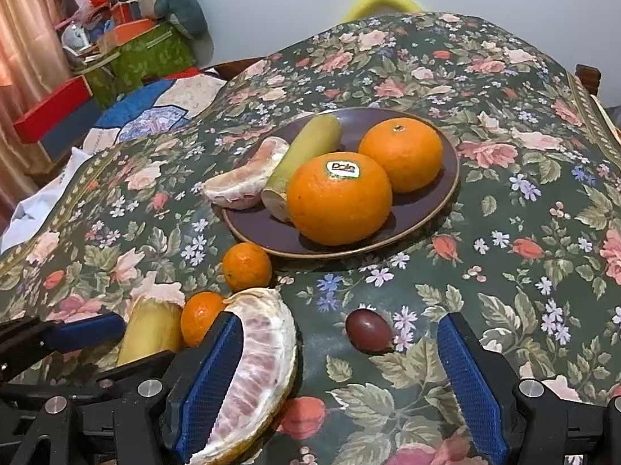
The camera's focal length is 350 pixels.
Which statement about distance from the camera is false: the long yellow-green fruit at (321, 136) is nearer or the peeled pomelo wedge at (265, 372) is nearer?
the long yellow-green fruit is nearer
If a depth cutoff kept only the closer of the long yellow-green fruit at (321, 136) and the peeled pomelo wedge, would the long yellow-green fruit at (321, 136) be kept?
no
